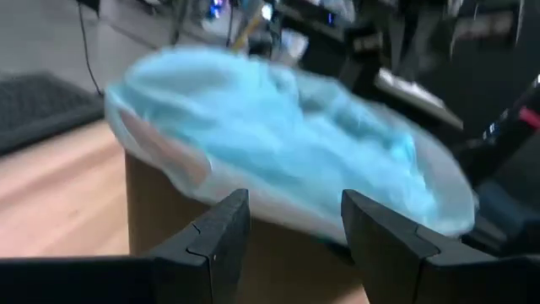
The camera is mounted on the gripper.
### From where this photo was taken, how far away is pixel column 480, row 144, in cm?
80

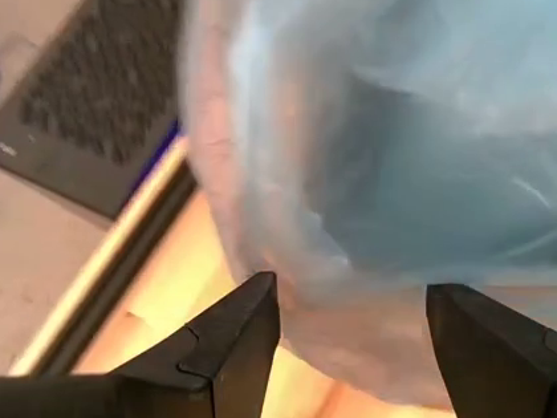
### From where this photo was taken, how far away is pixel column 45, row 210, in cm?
123

